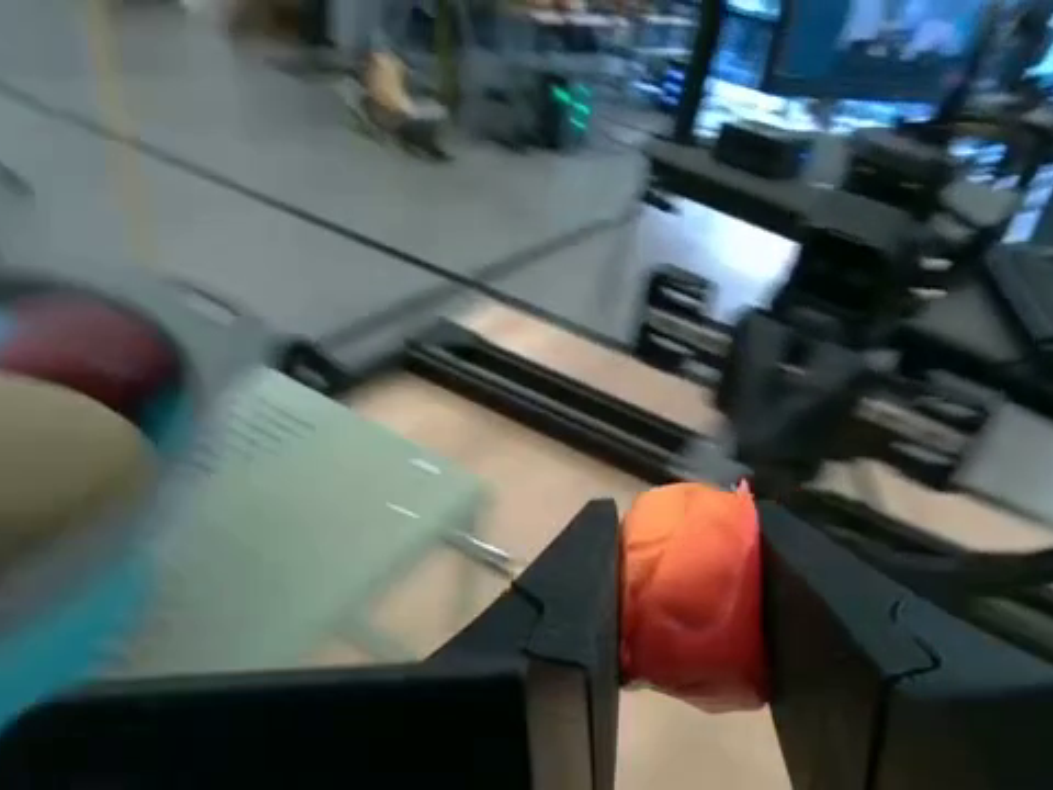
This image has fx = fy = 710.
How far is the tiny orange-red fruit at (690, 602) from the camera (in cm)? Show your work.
True size ≈ 2.9 cm
Endpoints: (684, 482), (696, 706)
Size in the image = sqrt((696 - 684)^2 + (706 - 482)^2) = 224 px
Distance = focal length * true size / size in the image = 710 * 2.9 / 224 = 9.2 cm
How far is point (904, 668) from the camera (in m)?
0.061
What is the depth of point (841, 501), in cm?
60.2
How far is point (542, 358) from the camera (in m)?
0.734
